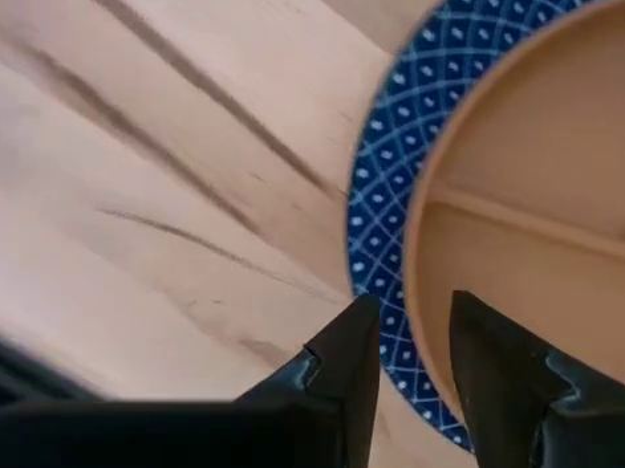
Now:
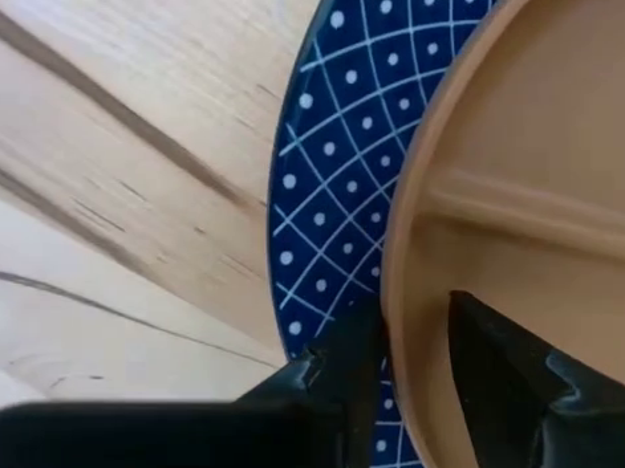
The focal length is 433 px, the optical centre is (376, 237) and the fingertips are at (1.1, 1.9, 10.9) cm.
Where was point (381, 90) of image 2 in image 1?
[420, 119]
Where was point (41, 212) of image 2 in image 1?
[197, 188]
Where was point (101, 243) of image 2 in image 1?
[233, 212]
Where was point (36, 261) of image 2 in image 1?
[188, 220]
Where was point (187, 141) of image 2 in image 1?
[293, 146]
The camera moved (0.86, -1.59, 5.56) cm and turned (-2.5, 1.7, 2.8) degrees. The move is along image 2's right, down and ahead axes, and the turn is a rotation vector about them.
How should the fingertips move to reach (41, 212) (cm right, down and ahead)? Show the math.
In image 1: (197, 188)
Lens distortion: small
Without the rotation = (197, 188) rotated by (2.5, -1.7, -2.8) degrees = (178, 177)
Shift in x = 178 - 41 = 137 px
Pixels from centre = 178 - 376 = -198 px
Depth = (focal length * move right - pixels from centre * move ahead) / shift = (433 * 0.86 - (-198) * 5.56) / 137 = (372.38 - (-1100.88)) / 137 = 1473.26 / 137 = 10.8 cm
Right of the camera = (x - centre x) * depth / focal length = (41 - 376) * 10.8 / 433 = -8.4 cm
Down from the camera = (y - centre y) * depth / focal length = (212 - 237) * 10.8 / 433 = -0.6 cm
From the fingertips = (right, down, depth) - fingertips = (-8.4, -0.6, 10.8) - (1.1, 1.9, 10.9) = (-9.5, -2.5, -0.1) cm
Would closing now pinch that exact spot? no
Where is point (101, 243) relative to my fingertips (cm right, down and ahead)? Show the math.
In image 1: (233, 212)
Lens distortion: small
Without the rotation = (233, 212) rotated by (2.5, -1.7, -2.8) degrees = (217, 200)
Shift in x = 217 - 101 = 116 px
Pixels from centre = 217 - 376 = -159 px
Depth = (focal length * move right - pixels from centre * move ahead) / shift = (433 * 0.86 - (-159) * 5.56) / 116 = (372.38 - (-884.04)) / 116 = 1256.42 / 116 = 10.8 cm
Right of the camera = (x - centre x) * depth / focal length = (101 - 376) * 10.8 / 433 = -6.9 cm
Down from the camera = (y - centre y) * depth / focal length = (243 - 237) * 10.8 / 433 = 0.1 cm
From the fingertips = (right, down, depth) - fingertips = (-6.9, 0.1, 10.8) - (1.1, 1.9, 10.9) = (-8.0, -1.8, -0.1) cm
Would closing now pinch that exact spot? no
